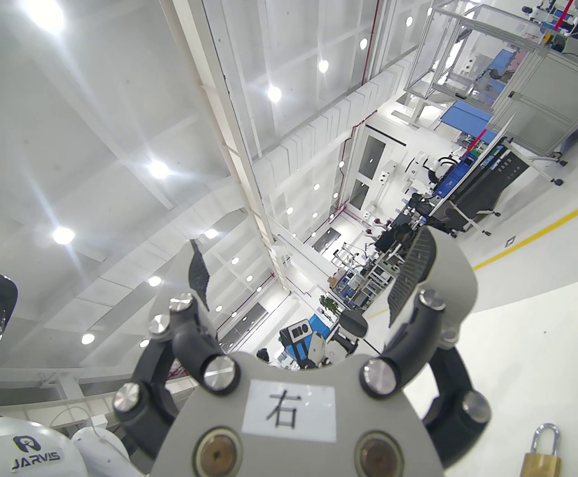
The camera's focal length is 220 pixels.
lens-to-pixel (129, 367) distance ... 524.7 cm.
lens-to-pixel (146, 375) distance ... 7.5 cm.
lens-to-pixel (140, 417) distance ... 6.3 cm.
